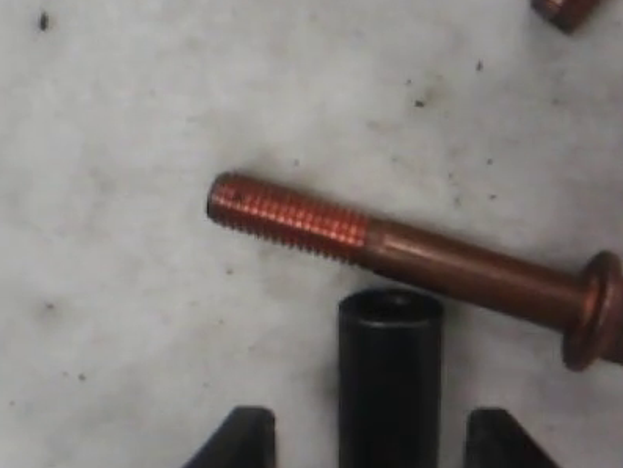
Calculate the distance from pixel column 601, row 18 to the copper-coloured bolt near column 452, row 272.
0.047 m.
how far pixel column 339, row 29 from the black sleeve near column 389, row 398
0.060 m.
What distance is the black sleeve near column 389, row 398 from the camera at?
0.124 m.
